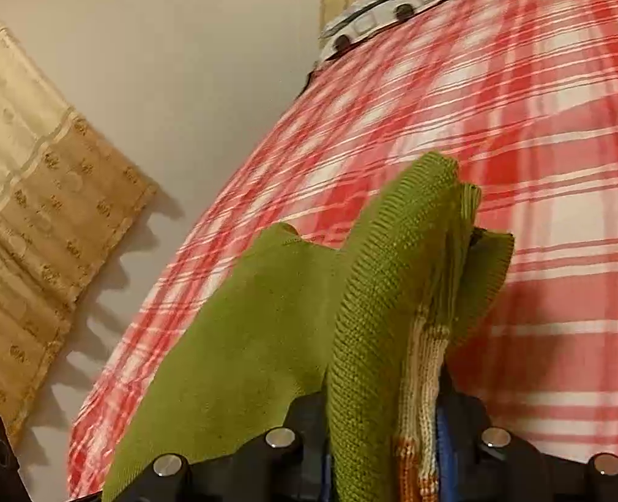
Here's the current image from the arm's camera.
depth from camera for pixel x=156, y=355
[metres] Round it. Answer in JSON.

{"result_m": 0.45}

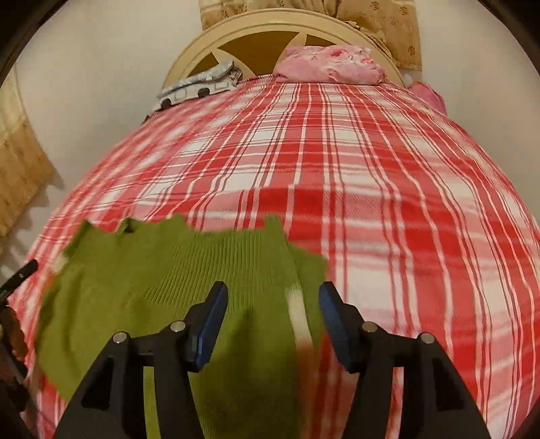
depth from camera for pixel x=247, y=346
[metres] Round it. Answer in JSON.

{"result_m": 0.12}

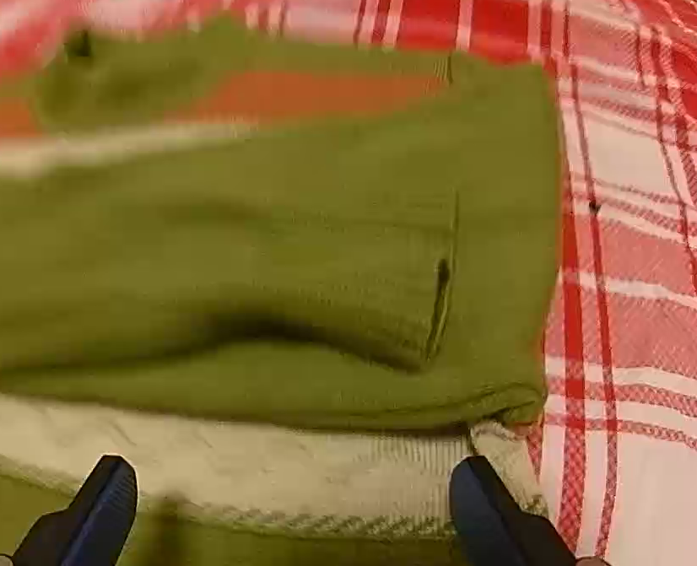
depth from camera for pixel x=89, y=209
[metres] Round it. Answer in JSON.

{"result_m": 0.18}

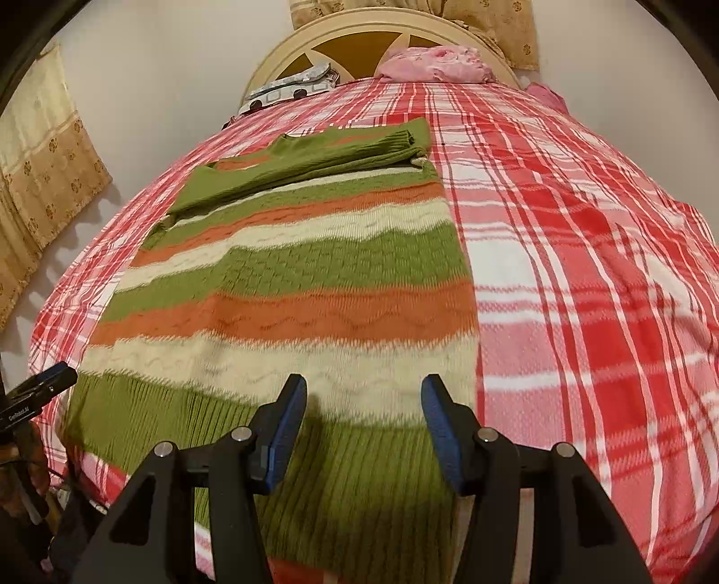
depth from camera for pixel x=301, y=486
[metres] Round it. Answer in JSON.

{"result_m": 0.11}

